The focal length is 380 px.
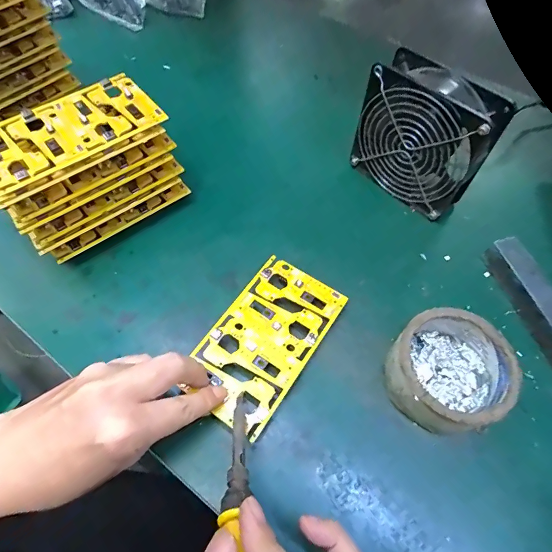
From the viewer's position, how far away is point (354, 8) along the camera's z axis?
7.145 ft

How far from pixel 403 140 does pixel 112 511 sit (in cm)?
41.0

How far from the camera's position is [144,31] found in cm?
56.7

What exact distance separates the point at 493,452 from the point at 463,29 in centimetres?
242.1

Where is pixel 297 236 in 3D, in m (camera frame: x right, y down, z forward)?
(0.022, -0.040, 0.385)

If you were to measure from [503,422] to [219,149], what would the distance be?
40.8cm

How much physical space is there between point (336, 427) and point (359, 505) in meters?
0.053

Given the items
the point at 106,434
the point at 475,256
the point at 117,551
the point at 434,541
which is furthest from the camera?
the point at 475,256

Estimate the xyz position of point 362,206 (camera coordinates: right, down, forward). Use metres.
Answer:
(0.092, -0.074, 0.404)

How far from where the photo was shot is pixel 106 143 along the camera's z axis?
11.81 inches

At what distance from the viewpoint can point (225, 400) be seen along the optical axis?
282 mm

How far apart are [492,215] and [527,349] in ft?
0.489

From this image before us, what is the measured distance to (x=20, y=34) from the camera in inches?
14.92

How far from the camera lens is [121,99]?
1.074 ft

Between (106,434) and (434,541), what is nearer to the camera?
(106,434)

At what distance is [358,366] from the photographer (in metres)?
0.315

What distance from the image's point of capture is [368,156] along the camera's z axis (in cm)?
39.8

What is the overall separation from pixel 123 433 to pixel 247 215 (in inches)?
9.89

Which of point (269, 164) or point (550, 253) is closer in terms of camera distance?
point (550, 253)

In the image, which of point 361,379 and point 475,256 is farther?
point 475,256

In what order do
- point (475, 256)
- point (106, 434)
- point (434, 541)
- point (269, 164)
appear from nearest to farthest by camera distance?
1. point (106, 434)
2. point (434, 541)
3. point (475, 256)
4. point (269, 164)

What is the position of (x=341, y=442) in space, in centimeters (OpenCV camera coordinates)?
(5.0, 12.7, 28.8)

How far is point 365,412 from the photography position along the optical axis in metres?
0.298
